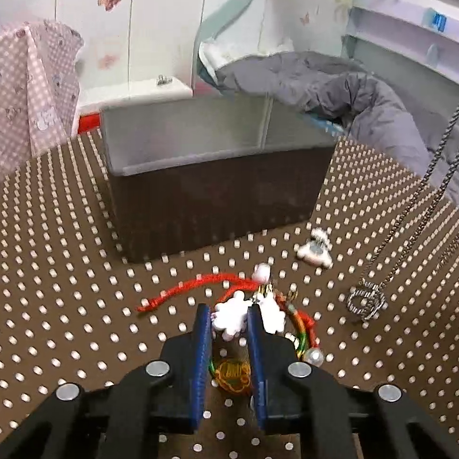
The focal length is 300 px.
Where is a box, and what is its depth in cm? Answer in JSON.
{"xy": [198, 172], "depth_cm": 14.8}
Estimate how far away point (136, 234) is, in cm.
16.1
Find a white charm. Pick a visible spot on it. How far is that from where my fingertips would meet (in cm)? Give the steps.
Where the fingertips would meet: at (228, 317), depth ≈ 13.1 cm
White charm: at (315, 252), depth ≈ 19.1 cm
Ahead = object depth − fingertip depth = 19.1 − 13.1 = 6.0 cm
Right of the fingertips ≈ 5.8 cm
Down from the fingertips ≈ -2.7 cm
Distance = √(ahead² + right² + down²) = √(6.0² + 5.8² + (-2.7)²) = 8.8 cm
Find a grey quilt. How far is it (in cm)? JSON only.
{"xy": [382, 116], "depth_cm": 80.0}
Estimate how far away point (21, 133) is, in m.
0.678
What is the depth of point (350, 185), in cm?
27.0
